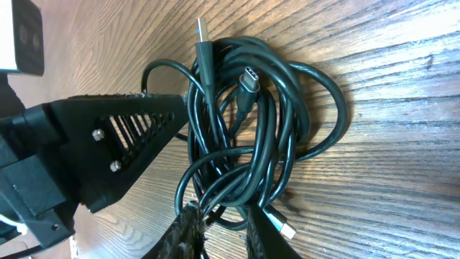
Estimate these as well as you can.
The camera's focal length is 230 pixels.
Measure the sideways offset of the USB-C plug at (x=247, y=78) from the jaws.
Approximately 1.0 cm right.

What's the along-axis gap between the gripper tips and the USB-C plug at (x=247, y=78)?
4.7 cm.

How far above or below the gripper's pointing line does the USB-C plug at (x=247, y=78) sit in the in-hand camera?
You need 4.5 cm up.

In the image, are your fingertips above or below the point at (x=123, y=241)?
The fingertips appear above the point at (x=123, y=241) in the image.

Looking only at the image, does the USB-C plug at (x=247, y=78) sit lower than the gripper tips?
No.

